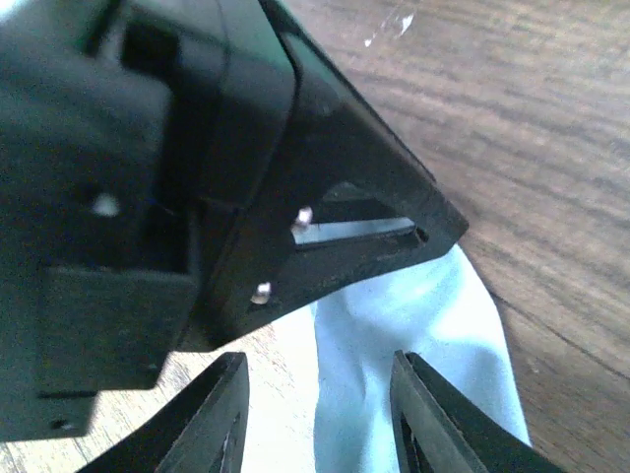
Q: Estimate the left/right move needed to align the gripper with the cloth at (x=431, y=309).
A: Right 1.4in
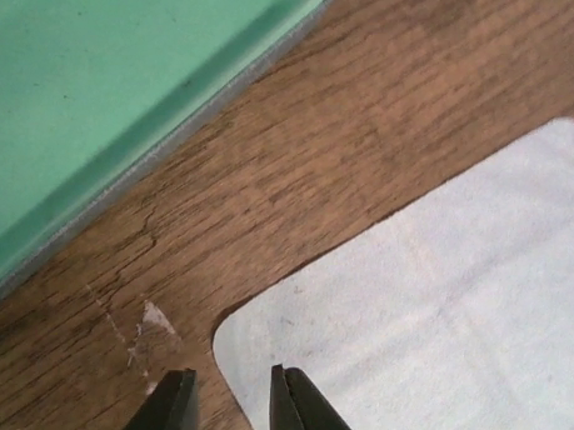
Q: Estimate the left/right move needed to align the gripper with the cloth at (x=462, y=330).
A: Right 2.6in
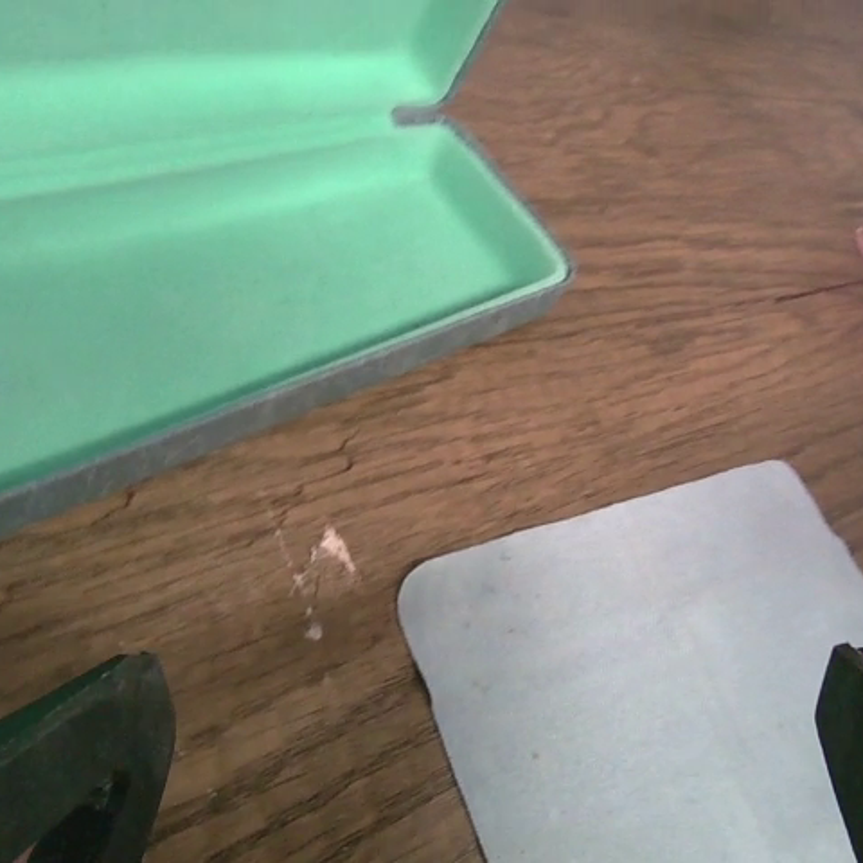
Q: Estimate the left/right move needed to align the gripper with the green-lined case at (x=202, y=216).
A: Left 2.8in
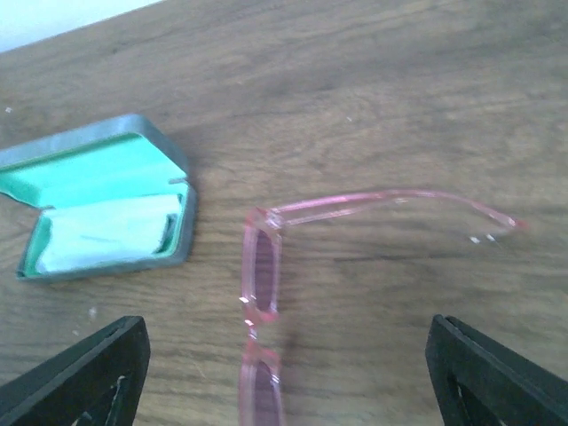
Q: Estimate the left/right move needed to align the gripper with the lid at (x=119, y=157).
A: Left 5.2in
